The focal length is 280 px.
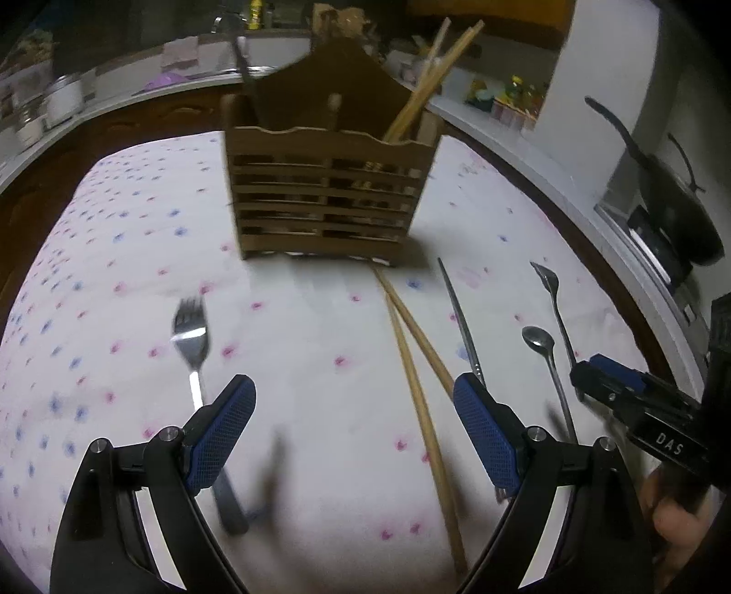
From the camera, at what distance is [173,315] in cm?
18.3

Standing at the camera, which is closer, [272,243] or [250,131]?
[250,131]

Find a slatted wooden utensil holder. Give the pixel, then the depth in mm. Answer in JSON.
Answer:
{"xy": [327, 192], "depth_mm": 193}

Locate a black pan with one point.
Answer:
(675,201)

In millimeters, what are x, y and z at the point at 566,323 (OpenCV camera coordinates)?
(239, 26, 246)

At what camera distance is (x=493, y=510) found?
0.421 ft

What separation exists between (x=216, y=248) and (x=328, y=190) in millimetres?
120

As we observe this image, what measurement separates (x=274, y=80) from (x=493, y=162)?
0.567m

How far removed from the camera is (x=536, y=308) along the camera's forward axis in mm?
253

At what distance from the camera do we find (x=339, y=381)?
177 mm

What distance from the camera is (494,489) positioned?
0.138 meters

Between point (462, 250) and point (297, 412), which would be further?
point (462, 250)

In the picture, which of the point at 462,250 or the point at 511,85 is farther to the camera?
the point at 511,85

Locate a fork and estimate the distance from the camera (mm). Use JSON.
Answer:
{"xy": [193, 347], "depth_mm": 170}

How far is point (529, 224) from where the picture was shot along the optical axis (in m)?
0.370

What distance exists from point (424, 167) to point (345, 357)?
0.145 m

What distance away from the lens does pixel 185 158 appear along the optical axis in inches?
13.72

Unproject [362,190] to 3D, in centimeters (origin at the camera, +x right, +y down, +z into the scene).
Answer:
(0.8, -8.0, 19.5)

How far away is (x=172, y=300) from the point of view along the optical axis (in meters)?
0.191

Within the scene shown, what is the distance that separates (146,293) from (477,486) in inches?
11.30
